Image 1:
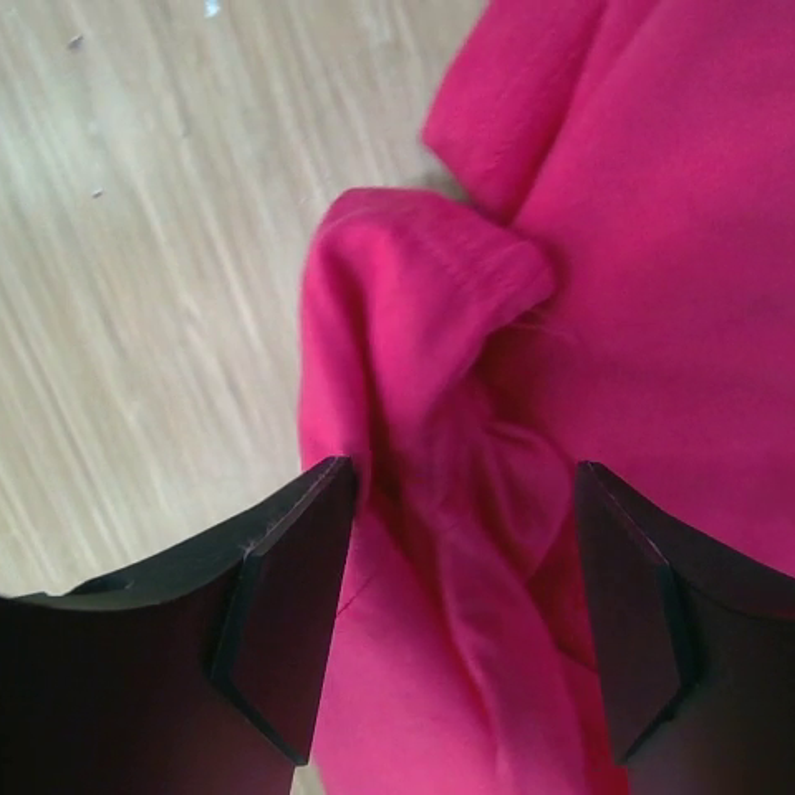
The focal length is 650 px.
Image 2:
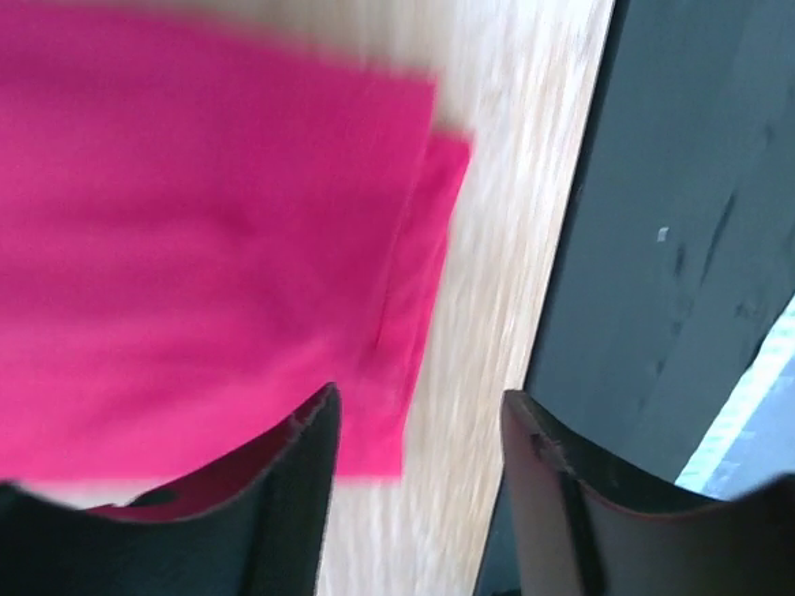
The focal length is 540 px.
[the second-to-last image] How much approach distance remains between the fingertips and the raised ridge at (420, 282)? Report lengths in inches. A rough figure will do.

Measured along the approach axis, the fingertips are short of the raised ridge at (420, 282) by 1 in.

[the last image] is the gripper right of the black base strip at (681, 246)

No.

